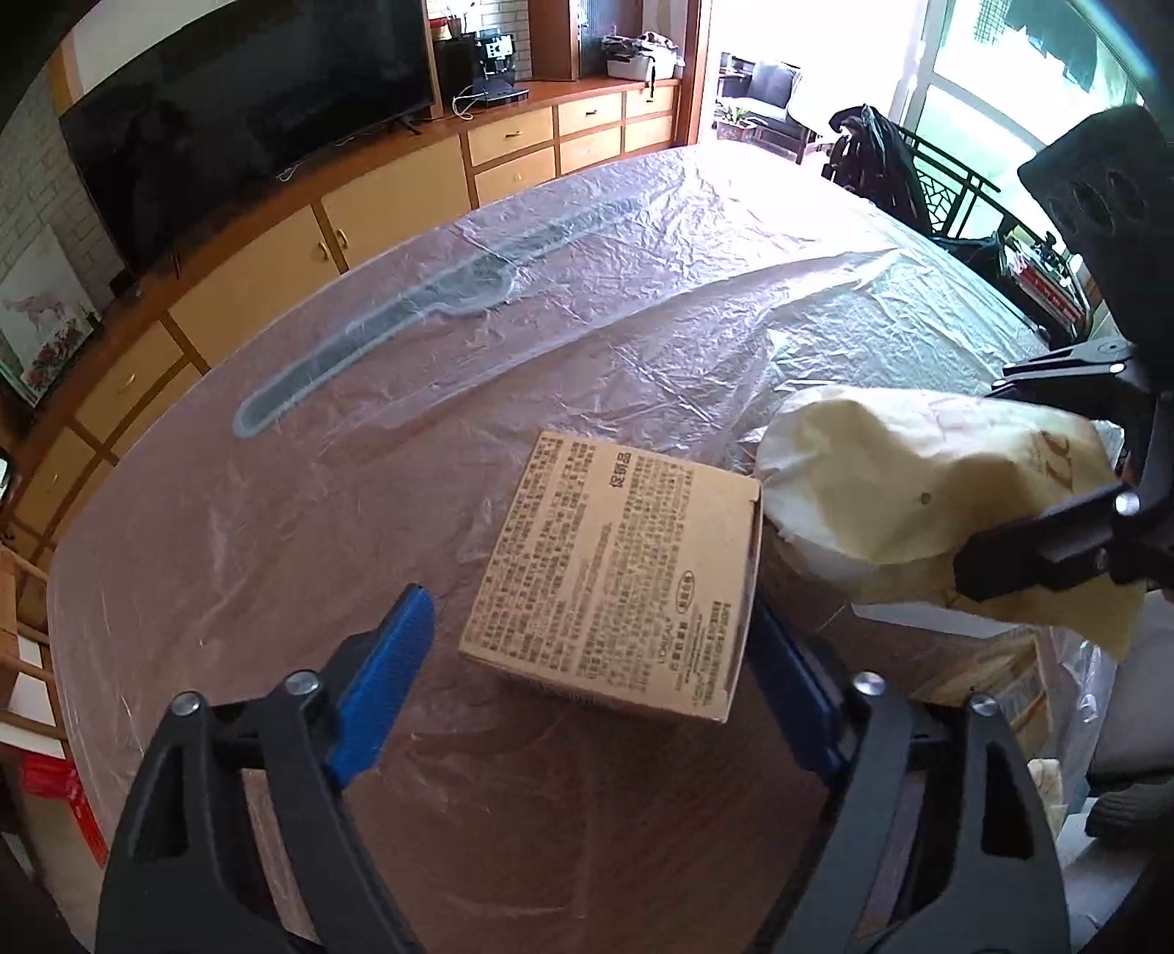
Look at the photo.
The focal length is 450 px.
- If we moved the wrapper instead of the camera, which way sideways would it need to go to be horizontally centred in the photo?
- Left.
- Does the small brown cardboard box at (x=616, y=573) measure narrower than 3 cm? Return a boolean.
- False
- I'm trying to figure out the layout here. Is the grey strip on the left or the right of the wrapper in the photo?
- Left.
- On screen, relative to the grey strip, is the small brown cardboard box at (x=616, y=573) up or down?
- Down.
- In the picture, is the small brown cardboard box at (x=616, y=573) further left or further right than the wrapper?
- Left.
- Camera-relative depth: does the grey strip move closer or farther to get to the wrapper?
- Closer.
